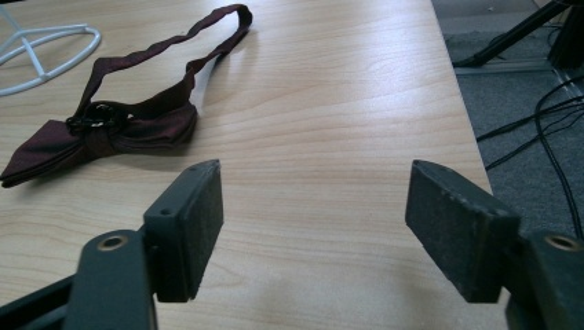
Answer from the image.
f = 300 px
pixel (230, 277) distance to camera (cm)	12
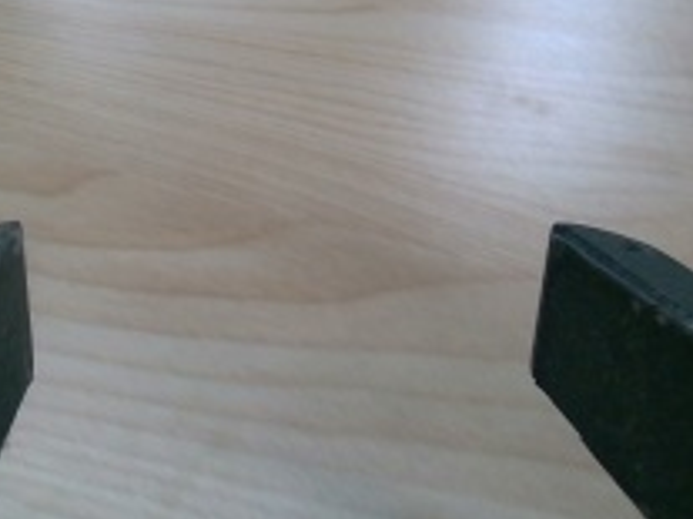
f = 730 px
pixel (276, 450) distance to camera (cm)	14
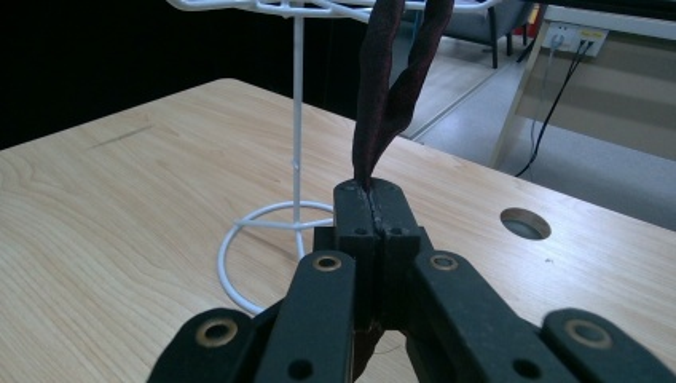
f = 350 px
pixel (672, 260) distance to camera (cm)	32
